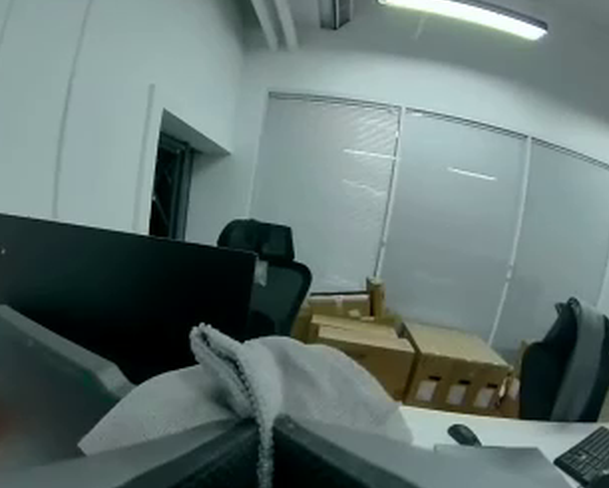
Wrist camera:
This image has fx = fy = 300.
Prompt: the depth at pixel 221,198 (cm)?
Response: Somewhere near 270.0 cm.

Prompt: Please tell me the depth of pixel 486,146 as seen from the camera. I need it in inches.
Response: Roughly 98.0 in from the viewpoint.

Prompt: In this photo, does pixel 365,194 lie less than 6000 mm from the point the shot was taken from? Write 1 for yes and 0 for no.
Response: 1

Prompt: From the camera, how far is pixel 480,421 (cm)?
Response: 85.5 cm.

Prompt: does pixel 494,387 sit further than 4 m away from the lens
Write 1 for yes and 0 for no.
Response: 0

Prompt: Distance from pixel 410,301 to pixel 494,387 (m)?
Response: About 0.984 m.

